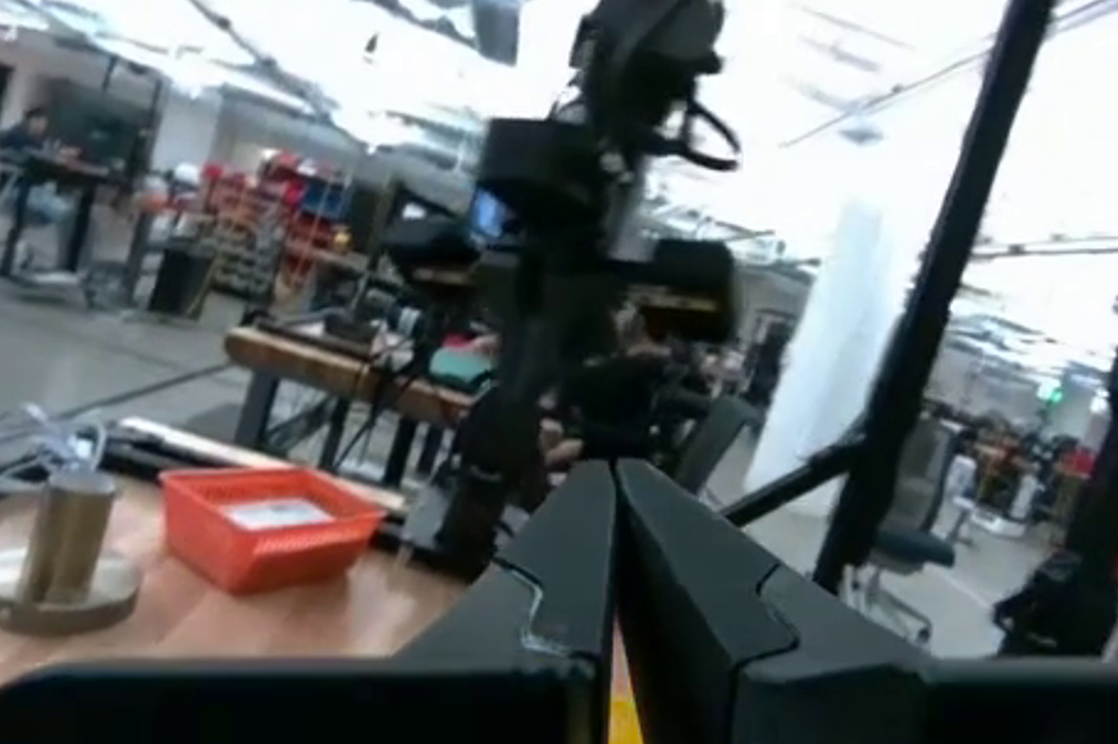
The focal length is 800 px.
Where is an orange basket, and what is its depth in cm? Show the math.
Pixel: (262, 553)
Endpoints: (166, 530), (375, 530)
Apparent size = 375 − 166 = 209 px
Actual size ≈ 16.5 cm
Depth = focal length × actual size / apparent size = 800 × 16.5 / 209 = 63.2 cm
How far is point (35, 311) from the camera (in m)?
4.61
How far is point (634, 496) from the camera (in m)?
0.09
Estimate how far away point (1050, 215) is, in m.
4.36
